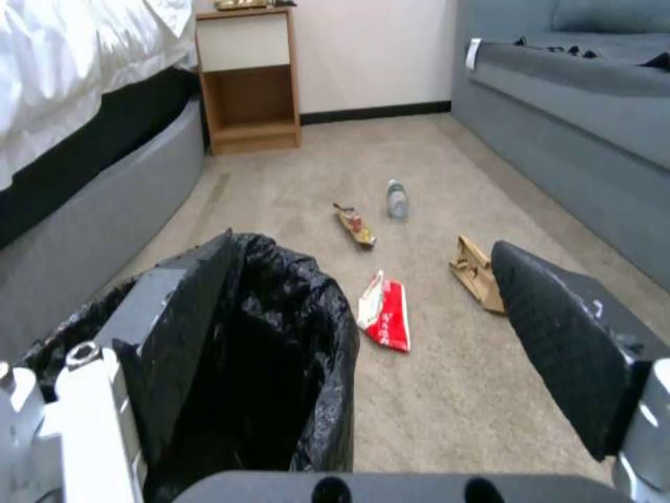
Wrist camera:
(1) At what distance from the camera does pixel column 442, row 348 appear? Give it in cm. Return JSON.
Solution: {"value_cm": 63.6}
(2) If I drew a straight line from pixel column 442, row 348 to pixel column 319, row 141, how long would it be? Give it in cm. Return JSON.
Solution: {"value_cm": 113.0}
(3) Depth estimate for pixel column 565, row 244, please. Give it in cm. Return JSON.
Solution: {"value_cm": 86.3}
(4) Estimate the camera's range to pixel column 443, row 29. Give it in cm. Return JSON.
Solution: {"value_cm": 172.5}
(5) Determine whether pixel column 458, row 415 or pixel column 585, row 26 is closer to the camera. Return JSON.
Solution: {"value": "pixel column 458, row 415"}
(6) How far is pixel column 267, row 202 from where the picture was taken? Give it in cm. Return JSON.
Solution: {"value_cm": 114.9}
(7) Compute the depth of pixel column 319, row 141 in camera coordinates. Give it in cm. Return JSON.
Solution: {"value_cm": 160.0}
